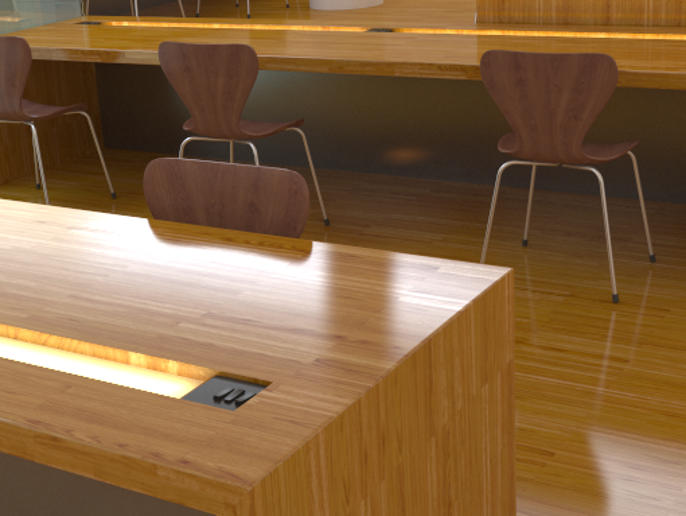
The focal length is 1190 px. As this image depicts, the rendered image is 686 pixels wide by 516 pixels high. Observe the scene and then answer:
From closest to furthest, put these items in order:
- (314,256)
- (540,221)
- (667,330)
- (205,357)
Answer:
(205,357), (314,256), (667,330), (540,221)

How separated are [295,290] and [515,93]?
163 cm

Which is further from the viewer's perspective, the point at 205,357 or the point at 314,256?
the point at 314,256

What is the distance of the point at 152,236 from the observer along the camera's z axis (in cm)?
218

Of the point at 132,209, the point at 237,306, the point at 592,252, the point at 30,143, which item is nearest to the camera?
the point at 237,306

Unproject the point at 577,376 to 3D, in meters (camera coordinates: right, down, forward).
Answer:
(0.57, 0.29, 2.94)

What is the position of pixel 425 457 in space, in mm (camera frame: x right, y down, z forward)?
(117, 282, 1713)

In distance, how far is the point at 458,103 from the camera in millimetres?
4501

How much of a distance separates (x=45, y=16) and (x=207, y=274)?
11.6ft

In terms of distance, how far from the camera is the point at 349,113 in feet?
15.6

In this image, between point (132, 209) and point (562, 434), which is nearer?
point (562, 434)

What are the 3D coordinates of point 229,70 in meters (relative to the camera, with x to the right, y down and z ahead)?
(-0.36, -0.59, 3.74)

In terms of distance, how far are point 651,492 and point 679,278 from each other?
1232 mm

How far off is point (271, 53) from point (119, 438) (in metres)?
2.76

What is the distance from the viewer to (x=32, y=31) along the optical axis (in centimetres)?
492

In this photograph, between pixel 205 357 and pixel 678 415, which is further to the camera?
pixel 678 415

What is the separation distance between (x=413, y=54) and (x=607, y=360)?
1.30 metres

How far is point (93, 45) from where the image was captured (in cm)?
446

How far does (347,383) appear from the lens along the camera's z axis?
1.55m

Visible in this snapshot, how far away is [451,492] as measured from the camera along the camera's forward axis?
5.94 feet

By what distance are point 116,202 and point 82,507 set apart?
10.5 ft

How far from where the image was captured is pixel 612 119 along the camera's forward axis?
13.9 ft

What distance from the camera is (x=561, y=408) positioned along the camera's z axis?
278 centimetres
